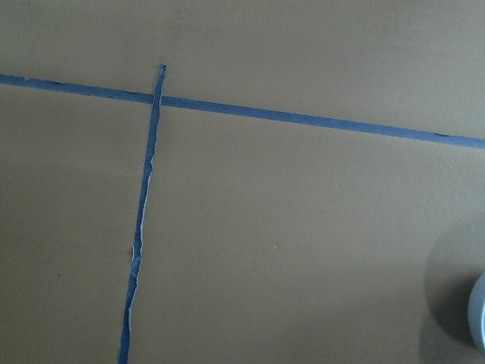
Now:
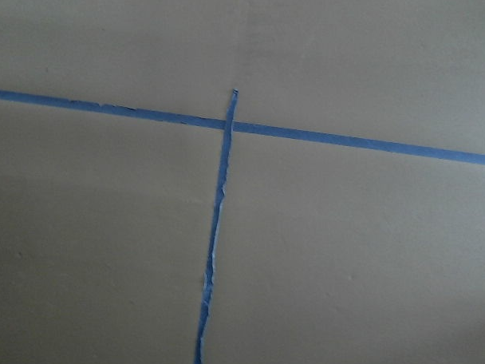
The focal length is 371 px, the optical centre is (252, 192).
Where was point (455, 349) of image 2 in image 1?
[375, 314]
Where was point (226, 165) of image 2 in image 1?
[155, 139]
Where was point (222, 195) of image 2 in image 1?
[151, 169]
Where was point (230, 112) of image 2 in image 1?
[159, 87]
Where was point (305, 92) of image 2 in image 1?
[232, 67]
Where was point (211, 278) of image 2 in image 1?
[139, 250]
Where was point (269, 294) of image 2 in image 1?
[197, 265]
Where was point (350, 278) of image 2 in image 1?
[276, 248]
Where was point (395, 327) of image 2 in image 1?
[319, 294]
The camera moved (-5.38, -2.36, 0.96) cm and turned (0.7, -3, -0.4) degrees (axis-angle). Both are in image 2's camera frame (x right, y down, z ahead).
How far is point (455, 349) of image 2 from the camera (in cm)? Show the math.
Same point in image 1: (375, 314)
Lens distortion: small
Corrected for the turn = (375, 314) rotated by (-0.7, 3, 0.4) degrees = (397, 322)
Shift in x = 397 - 455 = -58 px
Pixels from centre = 397 - 252 = 145 px
Depth = (focal length * move right - pixels from centre * move ahead) / shift = (371 * (-5.38) - 145 * 0.96) / (-58) = (-1995.98 - 139.2) / (-58) = -2135.18 / (-58) = 36.8 cm
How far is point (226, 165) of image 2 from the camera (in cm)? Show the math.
Same point in image 1: (155, 139)
Lens distortion: small
Corrected for the turn = (155, 139) rotated by (-0.7, 3, 0.4) degrees = (176, 144)
Shift in x = 176 - 226 = -50 px
Pixels from centre = 176 - 252 = -76 px
Depth = (focal length * move right - pixels from centre * move ahead) / shift = (371 * (-5.38) - (-76) * 0.96) / (-50) = (-1995.98 - (-72.96)) / (-50) = -1923.02 / (-50) = 38.5 cm
